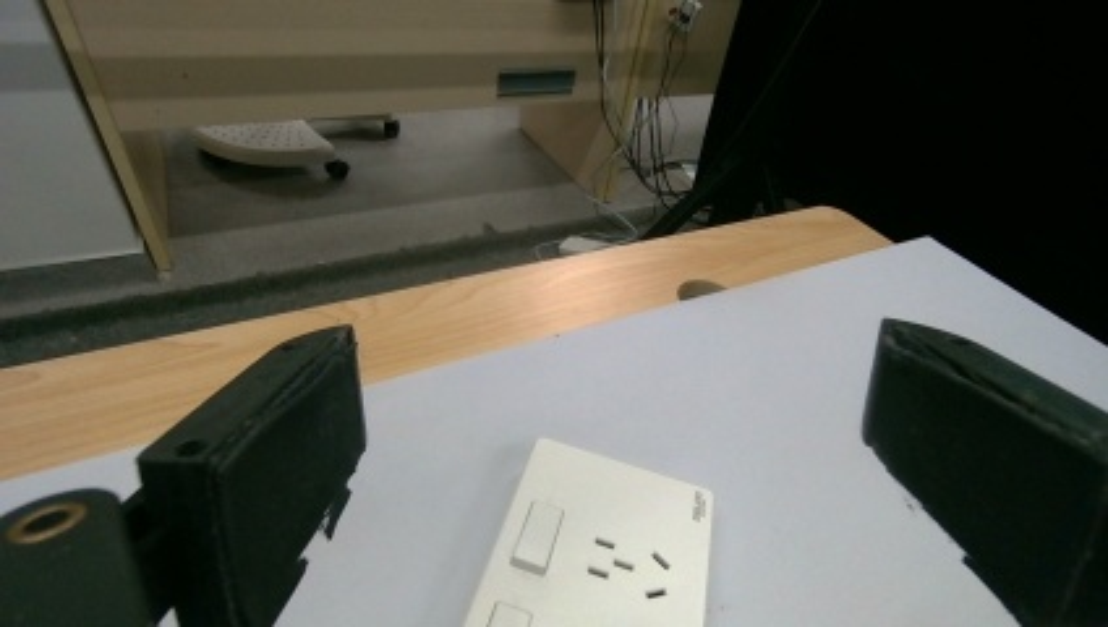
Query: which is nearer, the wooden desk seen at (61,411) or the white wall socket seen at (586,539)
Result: When the wooden desk seen at (61,411) and the white wall socket seen at (586,539) are compared by distance to the camera, the closer is the white wall socket.
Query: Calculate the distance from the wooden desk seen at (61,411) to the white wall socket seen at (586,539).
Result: A straight line from the wooden desk seen at (61,411) to the white wall socket seen at (586,539) would be 28.0 cm long.
